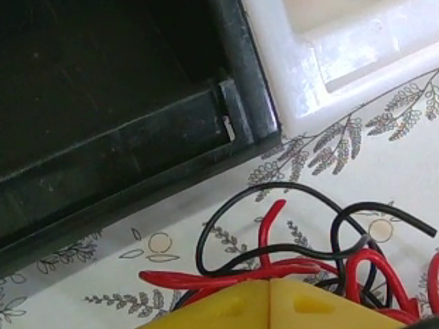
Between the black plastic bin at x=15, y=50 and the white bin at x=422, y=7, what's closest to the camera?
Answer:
white bin
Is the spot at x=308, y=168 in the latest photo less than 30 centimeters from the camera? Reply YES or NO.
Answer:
YES
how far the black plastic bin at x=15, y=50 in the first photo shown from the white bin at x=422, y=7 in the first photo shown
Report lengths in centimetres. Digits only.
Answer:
15.6
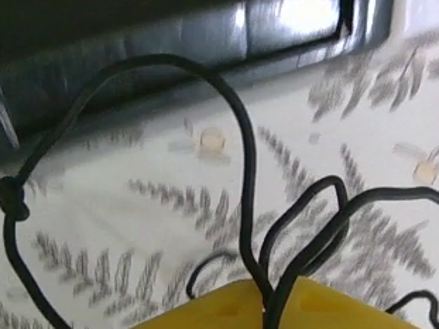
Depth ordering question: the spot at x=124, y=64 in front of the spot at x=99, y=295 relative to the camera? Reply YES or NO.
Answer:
YES
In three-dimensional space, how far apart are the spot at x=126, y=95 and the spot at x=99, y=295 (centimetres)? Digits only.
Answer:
5.7
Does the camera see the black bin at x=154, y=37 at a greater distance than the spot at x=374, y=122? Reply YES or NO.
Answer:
NO
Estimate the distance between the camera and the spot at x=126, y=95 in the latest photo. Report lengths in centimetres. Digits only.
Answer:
13.4
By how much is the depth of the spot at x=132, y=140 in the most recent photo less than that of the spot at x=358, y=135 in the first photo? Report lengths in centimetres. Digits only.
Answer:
3.4
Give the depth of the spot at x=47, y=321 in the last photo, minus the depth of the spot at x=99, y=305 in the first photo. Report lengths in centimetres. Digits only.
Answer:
-2.6
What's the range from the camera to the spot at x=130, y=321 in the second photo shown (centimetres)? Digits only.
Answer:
15.6
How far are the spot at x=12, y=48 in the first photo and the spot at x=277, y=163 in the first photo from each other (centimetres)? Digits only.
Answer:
11.6
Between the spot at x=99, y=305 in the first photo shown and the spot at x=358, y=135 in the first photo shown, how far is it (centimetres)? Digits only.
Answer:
10.5
